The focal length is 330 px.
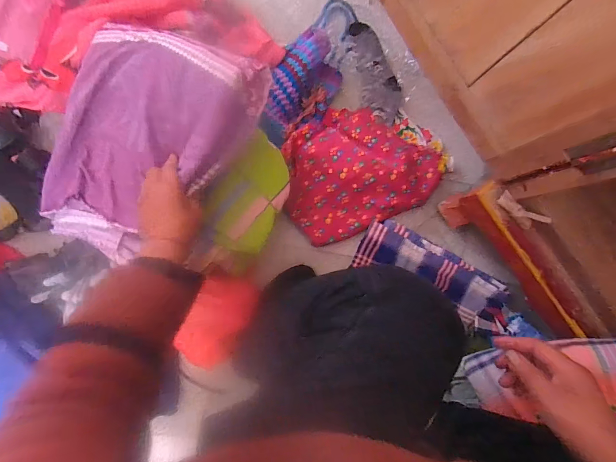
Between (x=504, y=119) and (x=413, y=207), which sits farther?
(x=413, y=207)

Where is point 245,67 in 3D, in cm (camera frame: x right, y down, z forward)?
(-8.5, -22.4, 44.8)

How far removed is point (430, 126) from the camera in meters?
0.779

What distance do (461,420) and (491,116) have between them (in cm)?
50.3

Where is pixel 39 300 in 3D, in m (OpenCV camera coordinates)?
(-0.448, 0.116, 0.546)

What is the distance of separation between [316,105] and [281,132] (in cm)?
9.9

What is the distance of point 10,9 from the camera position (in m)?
0.496

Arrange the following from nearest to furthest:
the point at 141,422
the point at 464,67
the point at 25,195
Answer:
1. the point at 141,422
2. the point at 464,67
3. the point at 25,195

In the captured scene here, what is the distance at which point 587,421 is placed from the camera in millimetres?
317

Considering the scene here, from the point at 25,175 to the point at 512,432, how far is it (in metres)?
0.919

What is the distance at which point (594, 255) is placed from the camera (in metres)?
0.520

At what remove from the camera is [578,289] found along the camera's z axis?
55.0 centimetres

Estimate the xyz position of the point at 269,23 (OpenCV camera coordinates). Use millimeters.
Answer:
(-81, -439, 693)

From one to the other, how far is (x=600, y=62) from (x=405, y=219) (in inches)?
16.09

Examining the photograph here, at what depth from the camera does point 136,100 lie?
471 mm

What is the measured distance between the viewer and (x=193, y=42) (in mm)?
473

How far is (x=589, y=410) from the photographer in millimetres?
320

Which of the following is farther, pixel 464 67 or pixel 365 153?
pixel 365 153

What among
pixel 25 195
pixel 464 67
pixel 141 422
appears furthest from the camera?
pixel 25 195

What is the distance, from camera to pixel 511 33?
410 mm

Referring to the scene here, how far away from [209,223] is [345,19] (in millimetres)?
511

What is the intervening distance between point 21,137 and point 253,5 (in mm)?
518

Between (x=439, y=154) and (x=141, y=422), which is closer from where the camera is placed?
(x=141, y=422)
